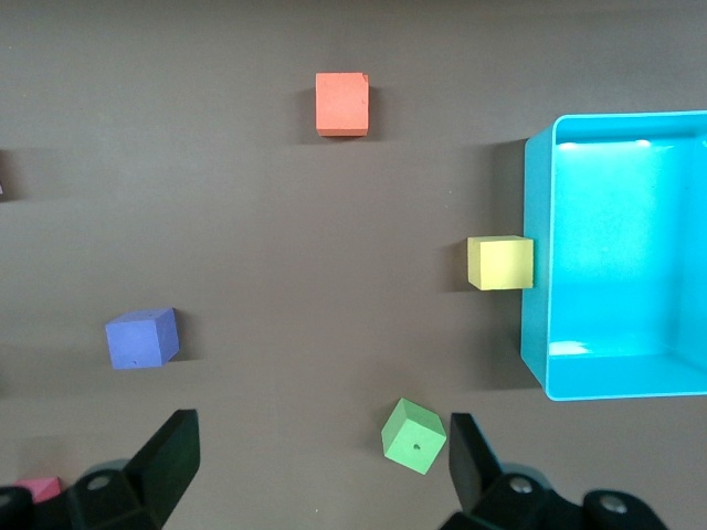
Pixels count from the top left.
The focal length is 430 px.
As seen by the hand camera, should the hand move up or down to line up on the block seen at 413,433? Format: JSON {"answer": "down"}
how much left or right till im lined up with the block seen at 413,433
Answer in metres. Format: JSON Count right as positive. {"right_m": 0.088}
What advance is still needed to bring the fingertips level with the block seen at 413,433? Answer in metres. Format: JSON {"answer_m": 0.360}
